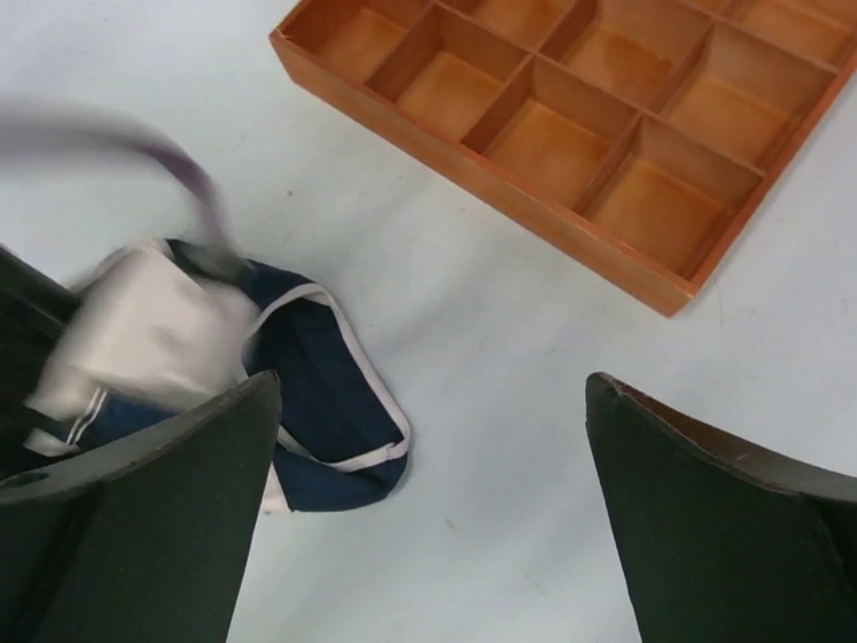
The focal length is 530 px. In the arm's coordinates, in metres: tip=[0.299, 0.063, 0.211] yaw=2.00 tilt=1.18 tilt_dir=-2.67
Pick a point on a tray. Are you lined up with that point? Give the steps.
Tray: at (630, 127)
Spot straight below the gripper: (469, 438)
Offset right in the image ~ 0.111 m
Offset up in the image ~ 0.188 m
Image right, in the arm's axes = (cos(yaw), sin(yaw)) = (cos(2.00), sin(2.00)) = (-0.416, 0.909)
Image up, in the arm's axes = (-sin(yaw), cos(yaw)) = (-0.909, -0.416)
Move = offset right * image right + offset up * image up = 0.111 * (-0.416, 0.909) + 0.188 * (-0.909, -0.416) = (-0.217, 0.023) m
Target = tip + move = (0.299, 0.063) + (-0.217, 0.023) = (0.082, 0.086) m
Distance to move = sqrt((-0.217)**2 + 0.023**2) = 0.218 m
Lined up (within 0.02 m)? 0.218 >= 0.02, so no
